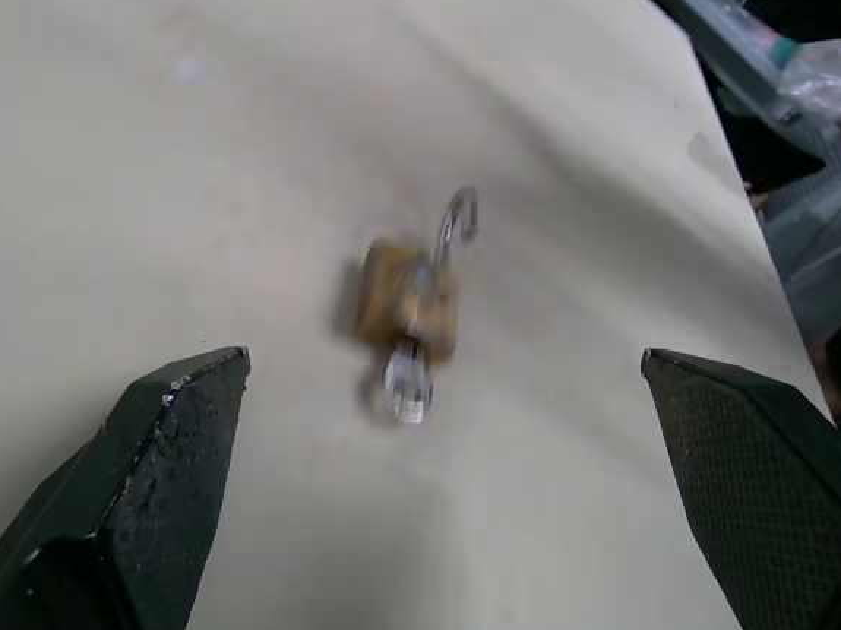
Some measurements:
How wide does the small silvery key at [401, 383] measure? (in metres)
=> 0.010 metres
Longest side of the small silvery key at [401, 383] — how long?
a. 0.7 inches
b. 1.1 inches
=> a
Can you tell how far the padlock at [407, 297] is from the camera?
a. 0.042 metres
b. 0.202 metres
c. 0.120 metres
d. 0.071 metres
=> c
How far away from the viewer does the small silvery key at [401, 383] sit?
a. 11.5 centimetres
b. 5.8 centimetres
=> a
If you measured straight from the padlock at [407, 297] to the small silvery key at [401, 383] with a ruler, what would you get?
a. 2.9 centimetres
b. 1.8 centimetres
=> b
